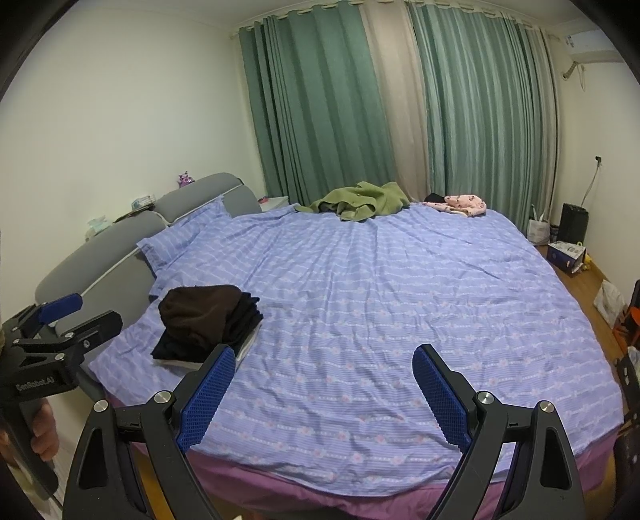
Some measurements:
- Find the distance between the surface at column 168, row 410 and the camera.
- 6.7 centimetres
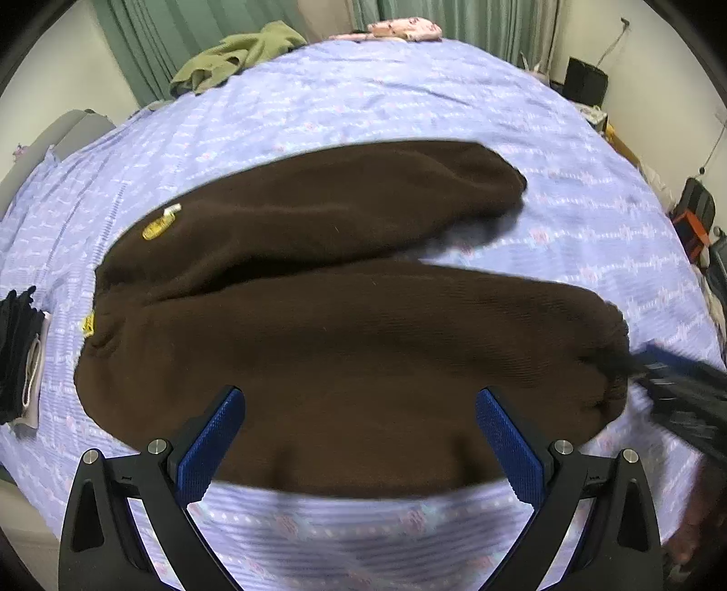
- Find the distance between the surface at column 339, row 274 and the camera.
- 19.7 centimetres
